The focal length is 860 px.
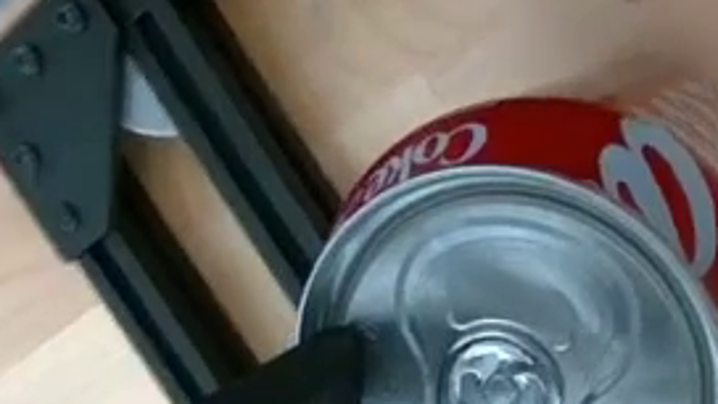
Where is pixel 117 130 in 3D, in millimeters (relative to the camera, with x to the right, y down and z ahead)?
(-66, -20, 247)

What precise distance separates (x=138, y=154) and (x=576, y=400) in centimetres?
19.5

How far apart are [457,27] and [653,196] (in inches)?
5.12

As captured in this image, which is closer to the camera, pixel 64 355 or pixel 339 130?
pixel 339 130

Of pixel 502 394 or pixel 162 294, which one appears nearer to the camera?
pixel 502 394

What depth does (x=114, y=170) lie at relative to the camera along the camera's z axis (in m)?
0.249

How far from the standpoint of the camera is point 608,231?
0.097 metres

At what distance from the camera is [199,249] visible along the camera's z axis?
27.0cm

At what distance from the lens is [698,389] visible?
0.096 meters

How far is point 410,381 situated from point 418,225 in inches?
0.83

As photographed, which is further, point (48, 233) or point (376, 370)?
point (48, 233)

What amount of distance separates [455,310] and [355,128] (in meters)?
0.139

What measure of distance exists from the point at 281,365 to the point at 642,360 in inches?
1.67

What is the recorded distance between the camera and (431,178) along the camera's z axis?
0.104 m

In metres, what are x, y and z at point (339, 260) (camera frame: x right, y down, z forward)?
(-0.002, 0.008, 0.112)

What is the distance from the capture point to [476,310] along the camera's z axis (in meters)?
0.106

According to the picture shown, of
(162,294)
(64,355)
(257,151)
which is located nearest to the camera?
(257,151)

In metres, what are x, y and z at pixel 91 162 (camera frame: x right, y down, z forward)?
(-0.074, -0.011, 0.250)

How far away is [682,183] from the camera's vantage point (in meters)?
0.104

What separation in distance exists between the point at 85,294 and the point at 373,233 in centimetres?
20.8

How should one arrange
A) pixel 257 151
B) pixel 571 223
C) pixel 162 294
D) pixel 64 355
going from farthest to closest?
pixel 64 355 > pixel 162 294 > pixel 257 151 > pixel 571 223

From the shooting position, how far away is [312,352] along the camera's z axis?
9.9 centimetres

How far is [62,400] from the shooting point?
312mm
